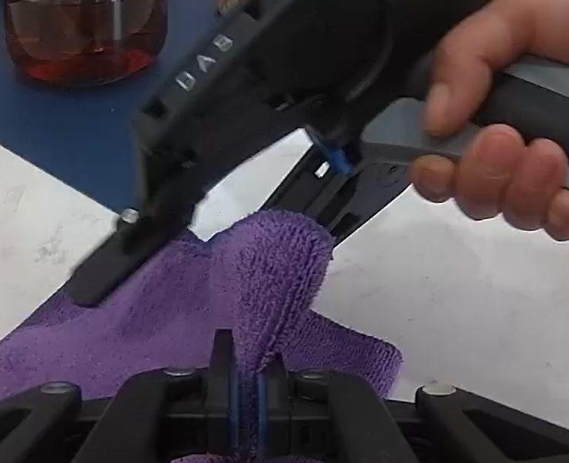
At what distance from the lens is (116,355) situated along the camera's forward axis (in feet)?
0.732

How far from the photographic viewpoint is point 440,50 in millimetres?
167

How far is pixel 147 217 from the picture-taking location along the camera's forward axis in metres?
0.186

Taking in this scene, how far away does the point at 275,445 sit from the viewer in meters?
0.097

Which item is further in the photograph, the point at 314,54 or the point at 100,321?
the point at 100,321

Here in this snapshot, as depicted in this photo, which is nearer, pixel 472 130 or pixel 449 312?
pixel 472 130

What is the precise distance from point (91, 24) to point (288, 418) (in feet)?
1.084

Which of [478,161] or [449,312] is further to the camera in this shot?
[449,312]

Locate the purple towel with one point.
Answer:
(233, 301)

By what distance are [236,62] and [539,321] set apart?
21.7cm

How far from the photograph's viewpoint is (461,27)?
0.166 metres

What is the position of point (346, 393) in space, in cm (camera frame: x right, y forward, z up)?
(1.1, 9.6, -2.9)

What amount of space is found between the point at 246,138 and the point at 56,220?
156 millimetres

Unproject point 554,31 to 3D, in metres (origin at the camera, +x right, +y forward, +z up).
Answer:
(0.087, 0.158, 0.063)

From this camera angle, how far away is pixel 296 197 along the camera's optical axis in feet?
0.722

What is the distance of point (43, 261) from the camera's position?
0.867ft

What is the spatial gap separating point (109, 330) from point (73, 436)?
0.154 m

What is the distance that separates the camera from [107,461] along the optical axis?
0.070m
